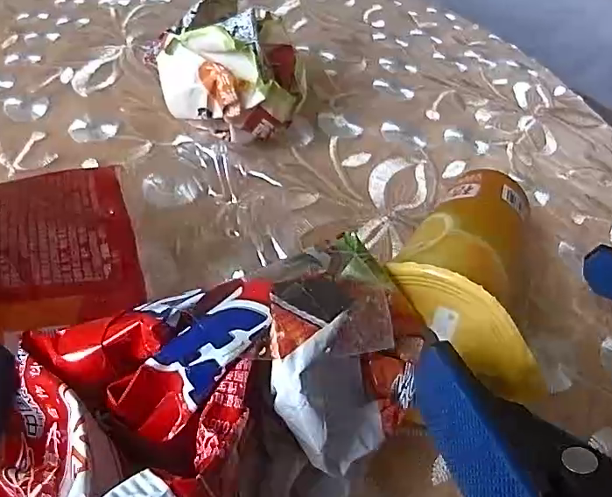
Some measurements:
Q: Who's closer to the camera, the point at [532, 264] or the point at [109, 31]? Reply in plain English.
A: The point at [532, 264], it seems.
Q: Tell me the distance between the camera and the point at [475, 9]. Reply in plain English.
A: 85 cm, roughly.
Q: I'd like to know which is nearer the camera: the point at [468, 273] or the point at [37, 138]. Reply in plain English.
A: That's the point at [468, 273].
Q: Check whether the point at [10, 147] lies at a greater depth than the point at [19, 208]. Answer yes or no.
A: Yes.
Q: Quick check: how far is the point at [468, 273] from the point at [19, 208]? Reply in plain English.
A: Around 12 cm, point to point.
